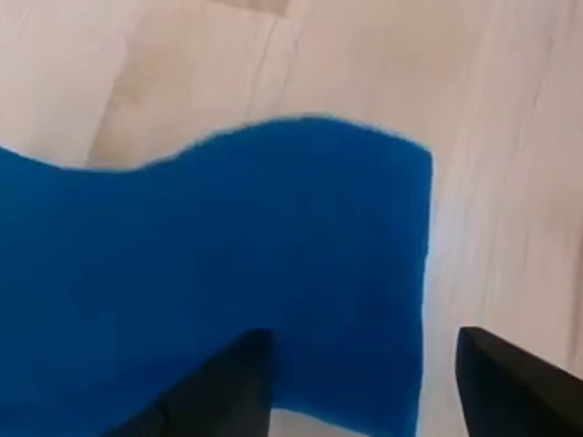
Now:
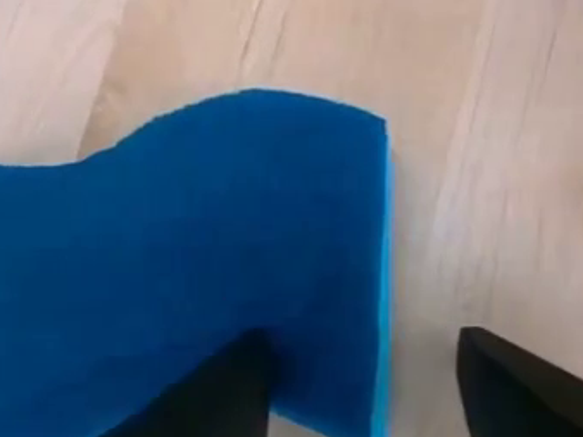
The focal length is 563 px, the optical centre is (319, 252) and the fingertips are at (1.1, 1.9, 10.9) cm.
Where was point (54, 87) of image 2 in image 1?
[61, 90]
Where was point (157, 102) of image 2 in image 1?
[173, 113]
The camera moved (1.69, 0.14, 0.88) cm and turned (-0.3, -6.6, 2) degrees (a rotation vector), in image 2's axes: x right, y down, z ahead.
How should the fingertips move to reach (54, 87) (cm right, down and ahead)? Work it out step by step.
In image 1: (61, 90)
Lens distortion: small
Corrected for the turn = (61, 90) rotated by (0.3, 6.6, -2) degrees = (130, 102)
Parallax in x = 130 − 54 = 76 px
Pixels from centre = 130 − 319 = -189 px
Depth = (focal length × move right − pixels from centre × move ahead) ÷ parallax = (563 × 1.69 − (-189) × 0.88) ÷ 76 = (951.47 − (-166.32)) ÷ 76 = 1117.79 ÷ 76 = 14.7 cm
Right of the camera = (x − centre x) × depth ÷ focal length = (54 − 319) × 14.7 ÷ 563 = -6.9 cm
Down from the camera = (y − centre y) × depth ÷ focal length = (87 − 252) × 14.7 ÷ 563 = -4.3 cm
Offset = (right, down, depth) − fingertips = (-6.9, -4.3, 14.7) − (1.1, 1.9, 10.9) = (-8.0, -6.2, 3.8) cm
Between the fingers? no
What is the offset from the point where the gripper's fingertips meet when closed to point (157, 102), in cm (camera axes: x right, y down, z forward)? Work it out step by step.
In image 1: (173, 113)
Lens distortion: small
Corrected for the turn = (173, 113) rotated by (0.3, 6.6, -2) degrees = (236, 117)
Parallax in x = 236 − 157 = 79 px
Pixels from centre = 236 − 319 = -83 px
Depth = (focal length × move right − pixels from centre × move ahead) ÷ parallax = (563 × 1.69 − (-83) × 0.88) ÷ 79 = (951.47 − (-73.04)) ÷ 79 = 1024.51 ÷ 79 = 13.0 cm
Right of the camera = (x − centre x) × depth ÷ focal length = (157 − 319) × 13.0 ÷ 563 = -3.7 cm
Down from the camera = (y − centre y) × depth ÷ focal length = (102 − 252) × 13.0 ÷ 563 = -3.5 cm
Offset = (right, down, depth) − fingertips = (-3.7, -3.5, 13.0) − (1.1, 1.9, 10.9) = (-4.8, -5.4, 2.1) cm
Between the fingers? no
